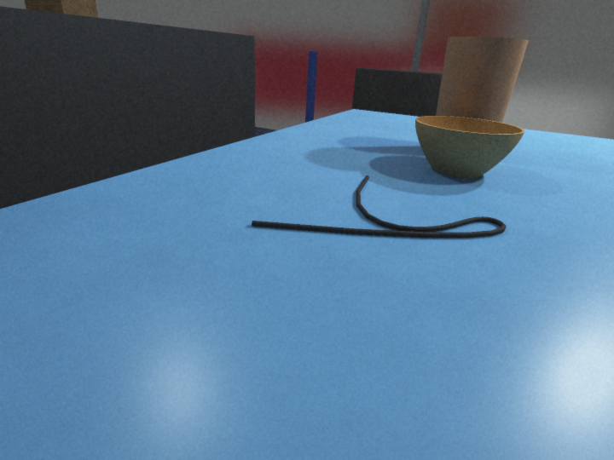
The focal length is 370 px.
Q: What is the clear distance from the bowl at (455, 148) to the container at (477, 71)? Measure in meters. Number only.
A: 0.010
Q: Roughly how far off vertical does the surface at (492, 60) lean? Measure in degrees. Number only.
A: 2
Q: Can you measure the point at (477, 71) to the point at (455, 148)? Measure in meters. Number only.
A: 0.134
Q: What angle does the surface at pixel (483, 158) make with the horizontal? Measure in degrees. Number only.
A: 60
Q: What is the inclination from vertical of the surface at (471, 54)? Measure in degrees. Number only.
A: 2
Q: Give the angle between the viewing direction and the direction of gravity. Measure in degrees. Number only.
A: 64
